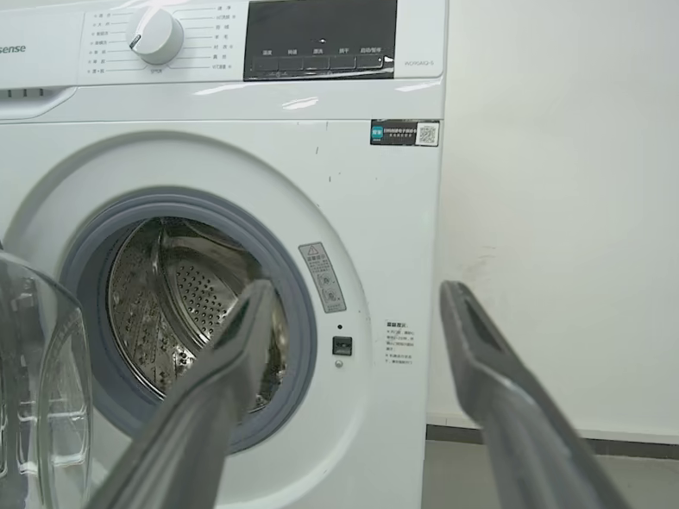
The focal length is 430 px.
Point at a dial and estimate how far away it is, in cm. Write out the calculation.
Position in the image: (154, 34)
Edges: (136, 53), (173, 16)
Size in the image = √((173 − 136)² + (53 − 16)²) = 52 px
Actual size ≈ 5.3 cm
Depth = focal length × actual size ÷ size in the image = 430 × 5.3 ÷ 52 = 43.8 cm
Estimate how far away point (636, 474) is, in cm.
97.2
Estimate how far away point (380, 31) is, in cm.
41.0
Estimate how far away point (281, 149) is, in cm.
43.8
